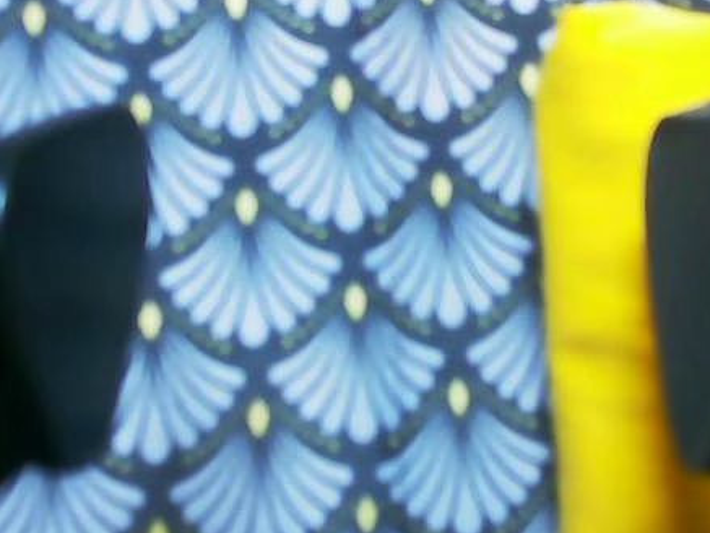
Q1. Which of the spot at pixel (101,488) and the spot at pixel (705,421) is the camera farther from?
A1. the spot at pixel (101,488)

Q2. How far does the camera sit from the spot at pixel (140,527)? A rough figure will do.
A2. about 168 millimetres

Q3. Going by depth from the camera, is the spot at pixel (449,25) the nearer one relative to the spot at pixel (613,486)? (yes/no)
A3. no

